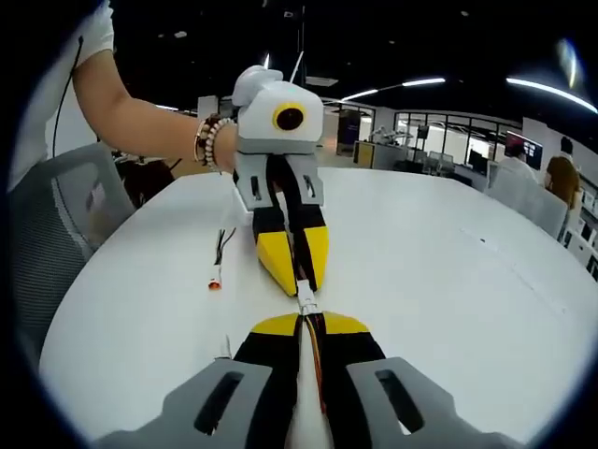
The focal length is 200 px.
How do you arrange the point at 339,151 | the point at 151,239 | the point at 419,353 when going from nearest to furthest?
the point at 419,353 < the point at 151,239 < the point at 339,151

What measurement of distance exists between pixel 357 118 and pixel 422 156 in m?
2.25

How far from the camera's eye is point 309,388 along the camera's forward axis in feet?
0.27

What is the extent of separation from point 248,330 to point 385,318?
9.7 cm

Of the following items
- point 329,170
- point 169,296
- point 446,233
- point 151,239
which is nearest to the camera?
point 169,296

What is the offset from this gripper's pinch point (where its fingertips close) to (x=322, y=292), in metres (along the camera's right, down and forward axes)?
(0.002, -0.004, 0.023)

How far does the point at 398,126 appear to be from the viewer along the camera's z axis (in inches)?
208.66

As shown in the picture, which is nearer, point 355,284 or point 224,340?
point 224,340

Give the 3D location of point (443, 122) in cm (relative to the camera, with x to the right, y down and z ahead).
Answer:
(407.4, -313.3, 417.9)

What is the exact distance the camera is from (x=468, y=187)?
0.68m

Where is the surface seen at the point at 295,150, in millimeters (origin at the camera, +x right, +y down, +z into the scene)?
(-10, -74, 179)

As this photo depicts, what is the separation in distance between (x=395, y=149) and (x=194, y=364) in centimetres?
539.3

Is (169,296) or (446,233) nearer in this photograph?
(169,296)

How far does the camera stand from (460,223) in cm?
29.2

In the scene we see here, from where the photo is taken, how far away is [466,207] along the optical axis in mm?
390

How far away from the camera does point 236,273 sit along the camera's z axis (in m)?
0.16

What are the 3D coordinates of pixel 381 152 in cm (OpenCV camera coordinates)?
(190.5, -190.4, 446.1)

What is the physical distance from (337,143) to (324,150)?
1.467 feet

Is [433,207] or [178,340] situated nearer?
[178,340]

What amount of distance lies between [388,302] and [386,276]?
1.32 inches

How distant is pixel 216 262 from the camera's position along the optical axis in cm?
17.5

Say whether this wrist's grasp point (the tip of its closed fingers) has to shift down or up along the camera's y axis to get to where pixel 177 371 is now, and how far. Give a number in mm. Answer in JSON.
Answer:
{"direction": "down", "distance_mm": 31}

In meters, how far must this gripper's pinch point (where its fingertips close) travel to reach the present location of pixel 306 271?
0.03

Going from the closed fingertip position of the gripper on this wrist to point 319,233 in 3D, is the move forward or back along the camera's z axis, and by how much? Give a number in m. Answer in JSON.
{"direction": "forward", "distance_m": 0.029}

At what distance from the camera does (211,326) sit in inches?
4.40

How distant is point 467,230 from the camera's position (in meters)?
0.26

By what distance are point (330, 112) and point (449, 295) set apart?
20.419 feet
